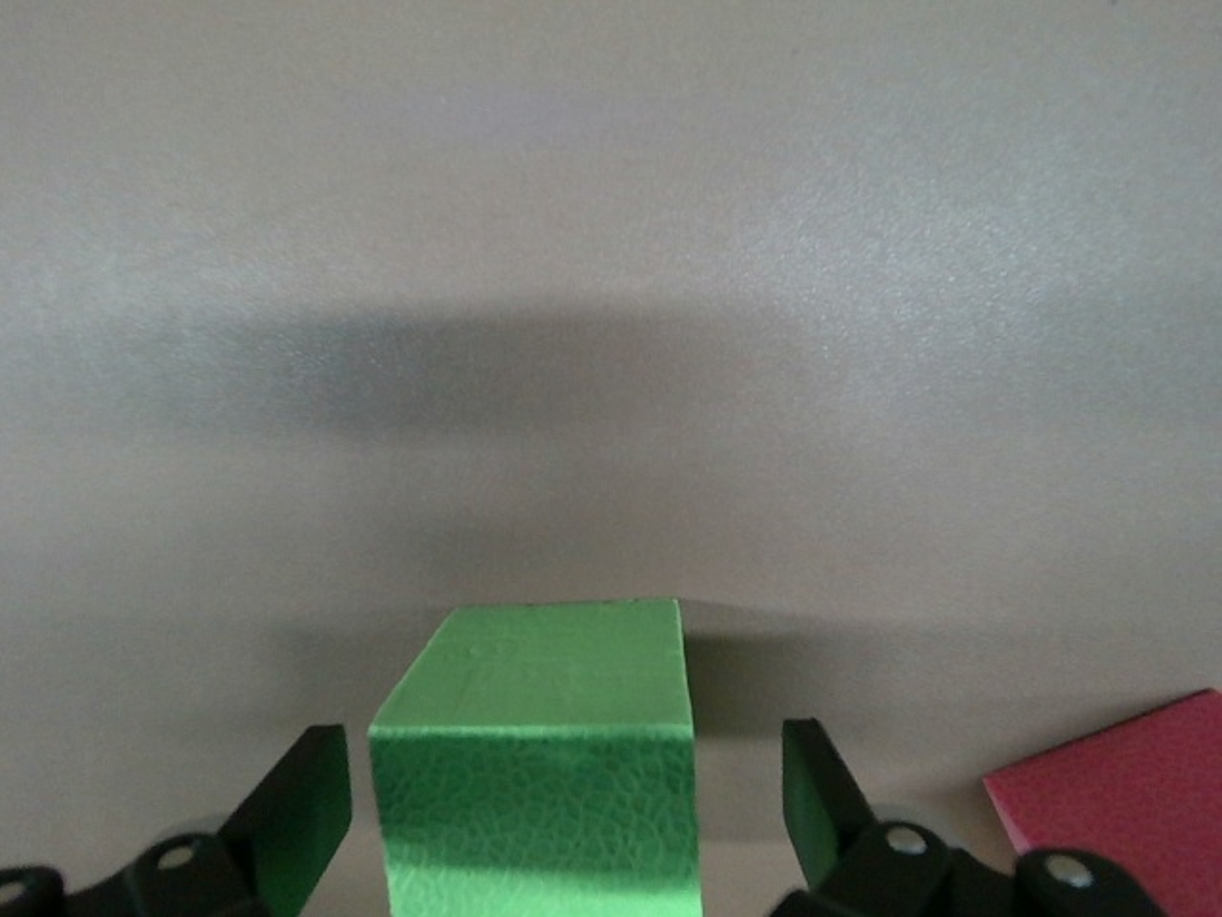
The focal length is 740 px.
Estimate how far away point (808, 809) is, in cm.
12.9
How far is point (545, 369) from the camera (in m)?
0.179
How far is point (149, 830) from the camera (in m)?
0.215
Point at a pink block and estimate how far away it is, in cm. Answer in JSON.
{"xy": [1131, 793], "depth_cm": 16.3}
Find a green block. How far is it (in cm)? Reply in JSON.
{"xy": [531, 746], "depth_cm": 13.4}
